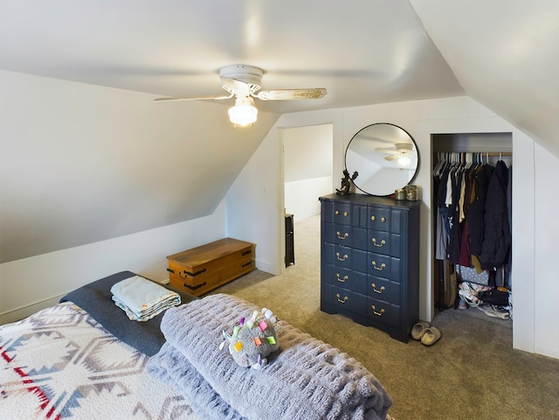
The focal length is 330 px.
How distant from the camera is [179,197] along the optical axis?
373 cm

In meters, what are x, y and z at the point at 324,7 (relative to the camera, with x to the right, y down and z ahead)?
(0.14, -0.65, 1.05)

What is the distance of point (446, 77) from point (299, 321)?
7.62 ft

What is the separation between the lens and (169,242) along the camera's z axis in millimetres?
4004

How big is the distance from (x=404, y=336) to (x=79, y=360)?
235 cm

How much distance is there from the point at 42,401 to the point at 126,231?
2.42 m

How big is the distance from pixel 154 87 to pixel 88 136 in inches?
23.3

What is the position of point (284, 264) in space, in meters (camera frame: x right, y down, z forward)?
(0.06, 0.72, 4.30)

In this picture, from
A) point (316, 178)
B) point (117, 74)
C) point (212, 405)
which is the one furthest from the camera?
point (316, 178)

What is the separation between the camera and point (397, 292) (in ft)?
9.10

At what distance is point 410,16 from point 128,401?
69.1 inches

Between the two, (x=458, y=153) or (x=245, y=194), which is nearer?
(x=458, y=153)

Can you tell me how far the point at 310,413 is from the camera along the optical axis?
973mm

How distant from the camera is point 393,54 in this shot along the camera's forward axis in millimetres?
1552

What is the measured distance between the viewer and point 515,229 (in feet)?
8.37

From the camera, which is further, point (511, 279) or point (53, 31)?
point (511, 279)

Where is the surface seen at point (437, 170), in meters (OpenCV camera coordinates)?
(1.48, -0.37, 3.09)

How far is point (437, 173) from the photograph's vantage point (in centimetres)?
307

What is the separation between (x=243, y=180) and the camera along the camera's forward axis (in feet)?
14.2

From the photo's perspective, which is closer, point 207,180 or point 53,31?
point 53,31

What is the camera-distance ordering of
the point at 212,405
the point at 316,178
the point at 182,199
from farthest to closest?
the point at 316,178 → the point at 182,199 → the point at 212,405

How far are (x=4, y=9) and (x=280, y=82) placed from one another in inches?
56.0

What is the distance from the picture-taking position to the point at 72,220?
290 cm
